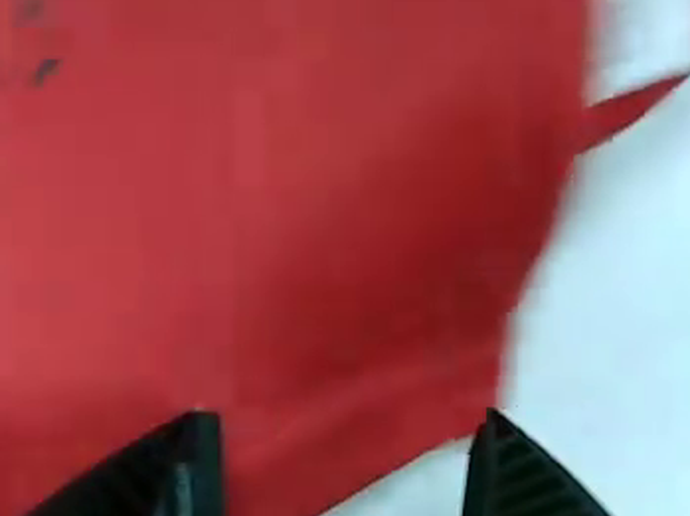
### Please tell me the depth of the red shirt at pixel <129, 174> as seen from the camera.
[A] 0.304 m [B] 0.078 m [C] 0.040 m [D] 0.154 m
D

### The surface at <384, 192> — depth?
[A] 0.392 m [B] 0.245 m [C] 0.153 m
C

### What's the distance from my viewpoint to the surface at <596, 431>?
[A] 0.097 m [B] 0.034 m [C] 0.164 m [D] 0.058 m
C

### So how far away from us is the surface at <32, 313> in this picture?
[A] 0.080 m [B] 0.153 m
B

